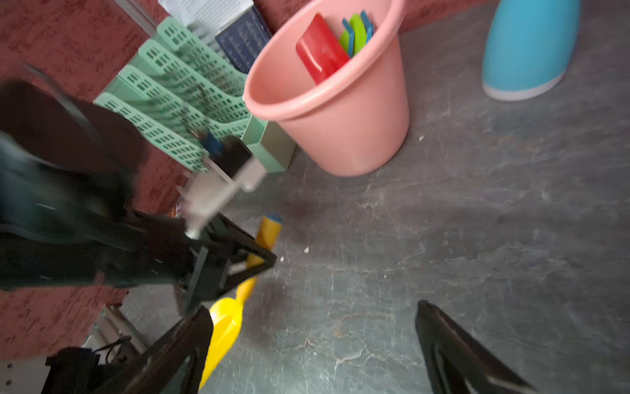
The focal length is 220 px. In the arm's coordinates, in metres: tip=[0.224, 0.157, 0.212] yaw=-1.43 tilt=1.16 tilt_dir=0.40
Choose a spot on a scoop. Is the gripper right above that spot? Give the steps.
Scoop: at (226, 311)
Where the gripper would land: (408, 346)
Error right in the picture: about -0.190 m
Error up in the picture: about 0.034 m
Picture right, in the arm's axes = (cos(yaw), sin(yaw)) = (cos(-1.43), sin(-1.43)) = (0.140, -0.990)
Picture up, in the arm's axes = (-sin(yaw), cos(yaw)) = (0.990, 0.140)
Move = error right * picture right + error up * picture up = -0.190 * (0.140, -0.990) + 0.034 * (0.990, 0.140) = (0.007, 0.193) m
New position = tip + move = (0.224, 0.157) + (0.007, 0.193) = (0.231, 0.350) m
Length of the move = sqrt(0.007^2 + 0.193^2) = 0.193 m
Lined up (within 0.02 m)? 0.193 >= 0.02, so no
